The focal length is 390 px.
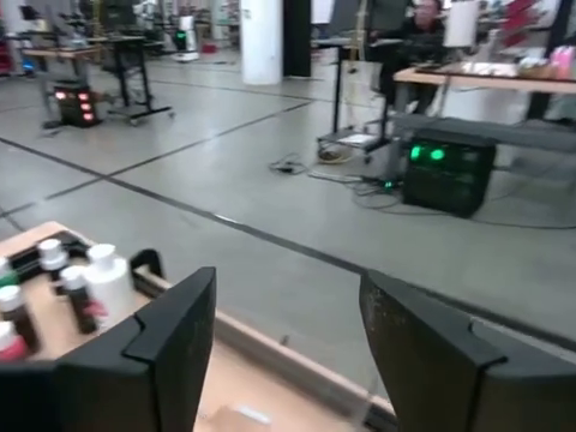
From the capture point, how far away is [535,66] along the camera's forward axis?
2.483 meters

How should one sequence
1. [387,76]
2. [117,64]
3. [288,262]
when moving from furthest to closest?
[117,64] > [387,76] > [288,262]

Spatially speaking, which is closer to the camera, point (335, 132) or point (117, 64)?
point (335, 132)

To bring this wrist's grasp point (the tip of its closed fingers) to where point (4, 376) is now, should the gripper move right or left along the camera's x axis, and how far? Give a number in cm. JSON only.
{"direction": "left", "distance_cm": 2.7}

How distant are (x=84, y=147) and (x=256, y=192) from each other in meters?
2.181

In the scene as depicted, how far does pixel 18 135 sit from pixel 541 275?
5156mm

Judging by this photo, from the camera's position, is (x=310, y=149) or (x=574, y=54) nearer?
(x=574, y=54)

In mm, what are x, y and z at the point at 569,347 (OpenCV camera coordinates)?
(1102, 518, 1634)

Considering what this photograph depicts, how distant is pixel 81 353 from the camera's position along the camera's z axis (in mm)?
61

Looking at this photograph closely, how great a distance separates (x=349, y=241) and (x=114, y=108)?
416.9cm

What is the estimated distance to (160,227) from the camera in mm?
2495

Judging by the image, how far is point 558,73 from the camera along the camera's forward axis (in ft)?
7.813

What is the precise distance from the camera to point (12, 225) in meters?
2.487

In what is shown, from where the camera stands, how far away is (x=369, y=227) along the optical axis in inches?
99.54

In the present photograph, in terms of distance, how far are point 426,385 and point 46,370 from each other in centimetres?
6.6

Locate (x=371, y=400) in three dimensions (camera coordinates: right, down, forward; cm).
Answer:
(9.2, 20.5, 44.3)

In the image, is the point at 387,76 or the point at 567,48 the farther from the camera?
the point at 387,76

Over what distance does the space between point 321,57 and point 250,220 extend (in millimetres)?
5121

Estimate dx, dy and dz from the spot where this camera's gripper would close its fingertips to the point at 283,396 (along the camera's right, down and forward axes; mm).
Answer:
(-7, 197, 360)

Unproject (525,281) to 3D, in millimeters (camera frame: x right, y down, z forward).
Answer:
(1159, 322, 2025)

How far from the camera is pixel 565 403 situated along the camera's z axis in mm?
47

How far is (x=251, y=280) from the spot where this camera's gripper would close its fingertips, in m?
1.935

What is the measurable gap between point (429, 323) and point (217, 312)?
0.525 metres

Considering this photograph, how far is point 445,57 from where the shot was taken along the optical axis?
287.6 cm

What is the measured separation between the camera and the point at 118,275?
447 millimetres

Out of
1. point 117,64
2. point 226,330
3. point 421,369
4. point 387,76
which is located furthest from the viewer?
point 117,64

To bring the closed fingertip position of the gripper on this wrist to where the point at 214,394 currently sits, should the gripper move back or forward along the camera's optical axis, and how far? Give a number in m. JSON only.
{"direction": "forward", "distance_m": 0.359}
